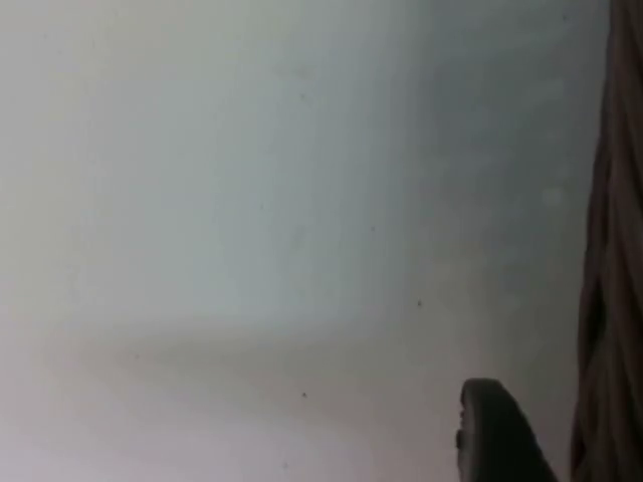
What's the depth of the point at (185,165) in this frame? Reply in plain English. -> The depth is 0.147m.
Please tell me the depth of the point at (565,430) as seen from the camera. Reply in plain English. -> Around 0.141m.
What is the distance between the point at (364,387) and the point at (116,286), measured point to point? Reply in plain English. -> About 0.064m, straight-line.
